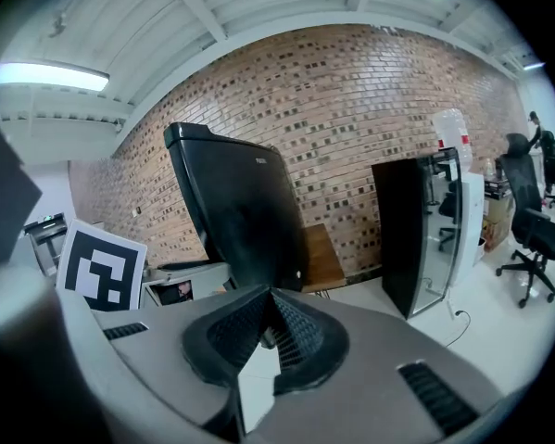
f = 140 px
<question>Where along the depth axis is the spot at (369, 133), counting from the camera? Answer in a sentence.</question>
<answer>The range from the camera to the spot at (369, 133) is 86.2 centimetres.</answer>
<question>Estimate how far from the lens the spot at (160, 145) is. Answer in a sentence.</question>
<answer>The distance from the camera to the spot at (160, 145) is 109.8 centimetres.</answer>
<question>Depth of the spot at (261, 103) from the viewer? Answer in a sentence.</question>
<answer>The distance between the lens and the spot at (261, 103) is 89.6 centimetres.</answer>
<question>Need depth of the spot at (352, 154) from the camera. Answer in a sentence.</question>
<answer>The range from the camera to the spot at (352, 154) is 93.3 centimetres.</answer>
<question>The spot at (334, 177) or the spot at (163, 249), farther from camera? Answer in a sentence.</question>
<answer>Of the spot at (334, 177) and the spot at (163, 249), the more distant from the viewpoint is the spot at (163, 249).</answer>
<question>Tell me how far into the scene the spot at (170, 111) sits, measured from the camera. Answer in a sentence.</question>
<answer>The z-distance from the camera to the spot at (170, 111) is 97.3 centimetres.</answer>
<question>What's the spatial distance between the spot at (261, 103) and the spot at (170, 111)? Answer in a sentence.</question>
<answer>The distance separating the spot at (261, 103) and the spot at (170, 111) is roughly 100.0 centimetres.</answer>
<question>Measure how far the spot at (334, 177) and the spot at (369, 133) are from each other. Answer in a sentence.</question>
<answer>The direct distance between the spot at (334, 177) and the spot at (369, 133) works out to 45.8 centimetres.</answer>
